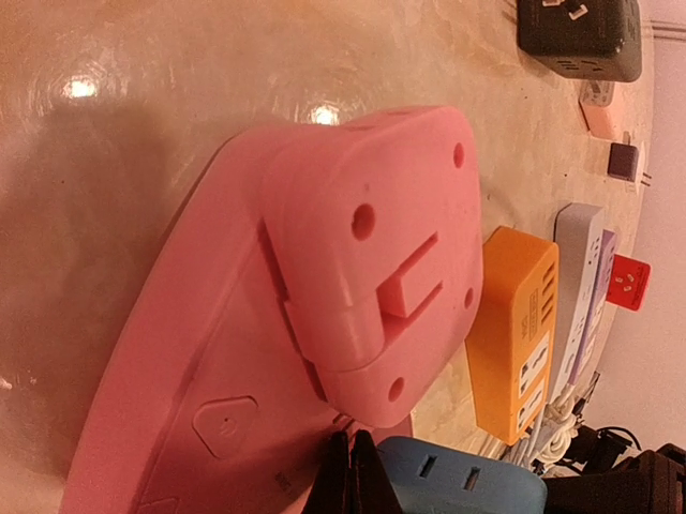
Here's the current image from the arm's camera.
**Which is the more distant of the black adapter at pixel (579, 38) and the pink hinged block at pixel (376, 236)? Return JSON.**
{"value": "black adapter"}

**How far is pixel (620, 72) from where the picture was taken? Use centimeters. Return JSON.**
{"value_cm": 14.0}

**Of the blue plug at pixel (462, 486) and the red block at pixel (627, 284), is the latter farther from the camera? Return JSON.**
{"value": true}

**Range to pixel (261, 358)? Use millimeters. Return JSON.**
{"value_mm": 67}

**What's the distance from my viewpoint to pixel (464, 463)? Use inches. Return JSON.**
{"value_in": 3.5}

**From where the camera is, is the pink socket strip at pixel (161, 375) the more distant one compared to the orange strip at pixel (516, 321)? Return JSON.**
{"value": false}

